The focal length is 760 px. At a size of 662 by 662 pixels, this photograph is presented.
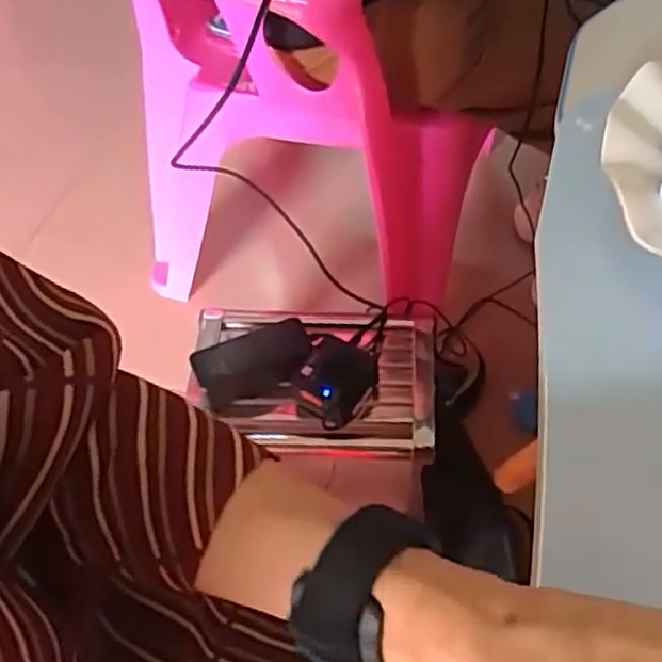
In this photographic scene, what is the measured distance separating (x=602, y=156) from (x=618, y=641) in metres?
0.231

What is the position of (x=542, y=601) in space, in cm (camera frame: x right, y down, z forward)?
(6.2, 7.9, 22.0)

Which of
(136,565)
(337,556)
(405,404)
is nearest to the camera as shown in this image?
(337,556)

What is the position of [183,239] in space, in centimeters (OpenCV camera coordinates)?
(-23.2, -15.2, 127.3)

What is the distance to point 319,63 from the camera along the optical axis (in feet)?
2.753

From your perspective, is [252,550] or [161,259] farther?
[161,259]

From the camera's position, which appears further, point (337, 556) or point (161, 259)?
point (161, 259)

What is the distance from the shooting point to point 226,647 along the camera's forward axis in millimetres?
409

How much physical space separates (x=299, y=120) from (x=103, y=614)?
0.639 meters

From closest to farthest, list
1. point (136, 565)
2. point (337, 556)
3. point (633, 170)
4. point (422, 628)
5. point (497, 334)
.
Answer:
point (422, 628) → point (337, 556) → point (136, 565) → point (633, 170) → point (497, 334)

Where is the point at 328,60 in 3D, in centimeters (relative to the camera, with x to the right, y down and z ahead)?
(-0.1, -29.9, 82.8)

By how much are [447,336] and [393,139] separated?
366 millimetres

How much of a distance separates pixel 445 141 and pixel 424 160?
1.53 inches

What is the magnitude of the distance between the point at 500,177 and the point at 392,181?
0.487 metres

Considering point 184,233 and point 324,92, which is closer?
point 324,92

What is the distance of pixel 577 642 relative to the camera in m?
0.205

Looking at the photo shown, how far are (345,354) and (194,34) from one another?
533 millimetres

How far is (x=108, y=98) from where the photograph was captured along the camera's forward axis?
2.153 metres

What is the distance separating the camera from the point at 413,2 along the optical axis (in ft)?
2.570

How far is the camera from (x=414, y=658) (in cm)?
23.6

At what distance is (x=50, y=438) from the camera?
299mm

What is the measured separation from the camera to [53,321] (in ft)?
1.121

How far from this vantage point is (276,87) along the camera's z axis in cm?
89.4
